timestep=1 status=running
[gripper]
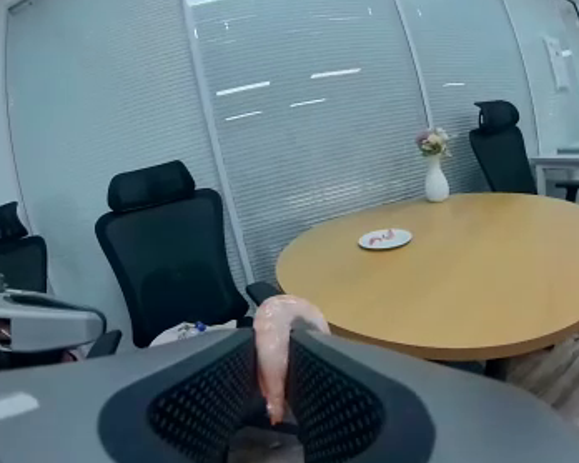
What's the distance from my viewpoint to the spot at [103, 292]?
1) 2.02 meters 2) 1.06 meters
2)

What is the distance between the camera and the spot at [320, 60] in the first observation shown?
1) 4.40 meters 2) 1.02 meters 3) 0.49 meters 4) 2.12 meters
2)

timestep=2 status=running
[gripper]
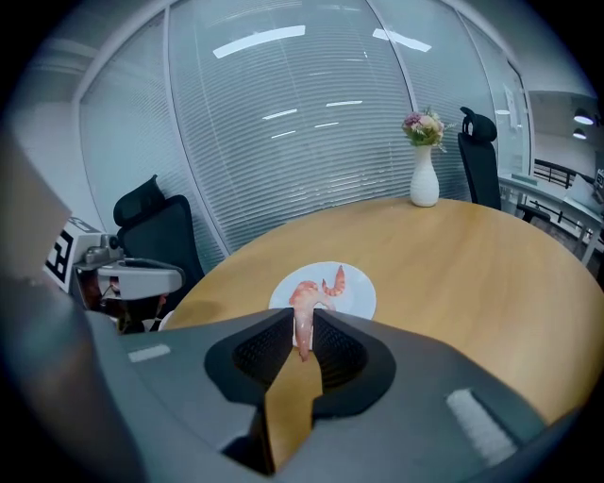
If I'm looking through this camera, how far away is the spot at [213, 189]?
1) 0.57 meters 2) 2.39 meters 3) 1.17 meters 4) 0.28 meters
1)

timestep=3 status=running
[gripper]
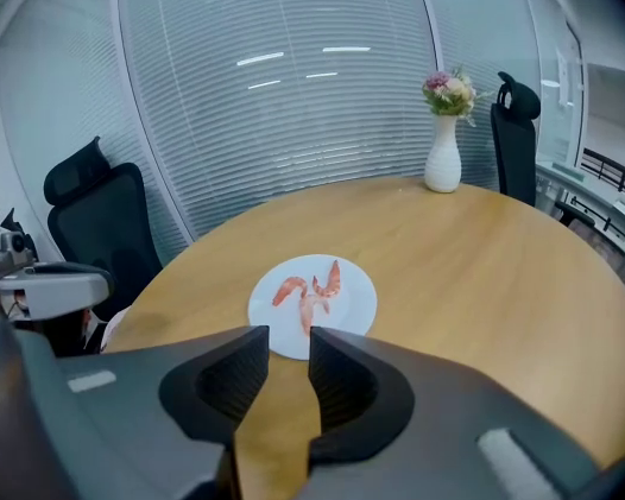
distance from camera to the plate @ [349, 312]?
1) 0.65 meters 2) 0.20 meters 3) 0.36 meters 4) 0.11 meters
2)

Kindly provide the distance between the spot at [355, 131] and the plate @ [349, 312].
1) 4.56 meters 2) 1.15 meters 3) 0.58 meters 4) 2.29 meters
3)

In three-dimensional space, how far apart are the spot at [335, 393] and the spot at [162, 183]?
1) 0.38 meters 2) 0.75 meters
2)

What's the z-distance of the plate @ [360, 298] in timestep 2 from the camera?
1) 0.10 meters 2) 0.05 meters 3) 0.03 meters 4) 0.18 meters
4)

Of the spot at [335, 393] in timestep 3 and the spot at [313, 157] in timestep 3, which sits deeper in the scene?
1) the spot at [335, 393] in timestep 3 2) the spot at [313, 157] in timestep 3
2)

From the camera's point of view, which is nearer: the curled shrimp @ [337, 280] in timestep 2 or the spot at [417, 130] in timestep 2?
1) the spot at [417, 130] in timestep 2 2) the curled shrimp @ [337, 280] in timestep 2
2)

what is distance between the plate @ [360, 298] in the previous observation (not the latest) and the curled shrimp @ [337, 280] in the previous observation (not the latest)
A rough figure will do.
0.05 meters

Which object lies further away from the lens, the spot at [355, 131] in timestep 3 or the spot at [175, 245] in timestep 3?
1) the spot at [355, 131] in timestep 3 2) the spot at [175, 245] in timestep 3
2)

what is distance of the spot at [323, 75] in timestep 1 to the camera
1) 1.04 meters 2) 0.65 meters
1)

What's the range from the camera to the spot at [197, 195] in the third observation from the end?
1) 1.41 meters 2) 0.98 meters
2)

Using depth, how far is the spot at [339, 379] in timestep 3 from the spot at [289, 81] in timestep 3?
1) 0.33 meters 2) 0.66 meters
2)

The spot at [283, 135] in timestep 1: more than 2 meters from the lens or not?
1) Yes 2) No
2)

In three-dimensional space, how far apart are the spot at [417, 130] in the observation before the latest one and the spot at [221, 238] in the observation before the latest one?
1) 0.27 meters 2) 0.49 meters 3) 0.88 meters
3)

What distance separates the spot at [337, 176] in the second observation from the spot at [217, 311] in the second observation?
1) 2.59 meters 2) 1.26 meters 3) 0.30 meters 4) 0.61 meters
4)

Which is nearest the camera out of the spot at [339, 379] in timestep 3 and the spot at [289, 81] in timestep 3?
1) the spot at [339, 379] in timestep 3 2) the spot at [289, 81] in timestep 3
1)

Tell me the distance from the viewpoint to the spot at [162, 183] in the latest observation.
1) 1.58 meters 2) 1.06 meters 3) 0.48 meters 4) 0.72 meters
3)

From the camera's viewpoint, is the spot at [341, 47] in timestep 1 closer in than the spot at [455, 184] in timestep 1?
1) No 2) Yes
2)

